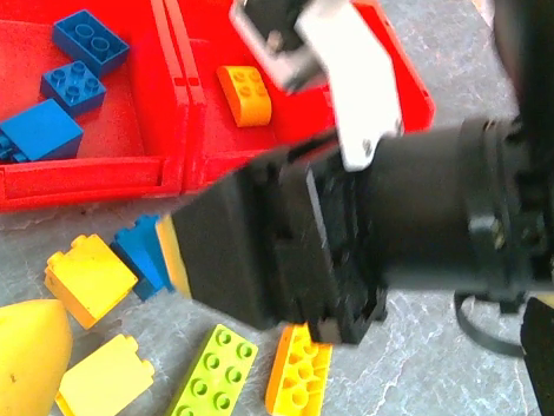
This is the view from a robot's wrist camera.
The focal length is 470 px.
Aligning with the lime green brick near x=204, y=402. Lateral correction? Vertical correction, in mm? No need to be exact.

Shift 50 millimeters left and 176 millimeters down.

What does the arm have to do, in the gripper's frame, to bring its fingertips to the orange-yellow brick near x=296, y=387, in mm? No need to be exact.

Move the gripper 3 millimeters right, 192 millimeters down and 129 millimeters forward.

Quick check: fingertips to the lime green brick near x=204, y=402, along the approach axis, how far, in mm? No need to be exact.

About 106 millimeters.

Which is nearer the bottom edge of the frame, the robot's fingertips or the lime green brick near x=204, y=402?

The lime green brick near x=204, y=402 is nearer the bottom of the frame than the robot's fingertips.

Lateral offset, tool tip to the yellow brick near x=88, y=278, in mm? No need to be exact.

For the yellow brick near x=88, y=278: 115 millimeters left.

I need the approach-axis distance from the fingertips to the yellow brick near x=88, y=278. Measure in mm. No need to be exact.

Close to 131 millimeters.

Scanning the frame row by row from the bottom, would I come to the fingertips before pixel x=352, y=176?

Yes.

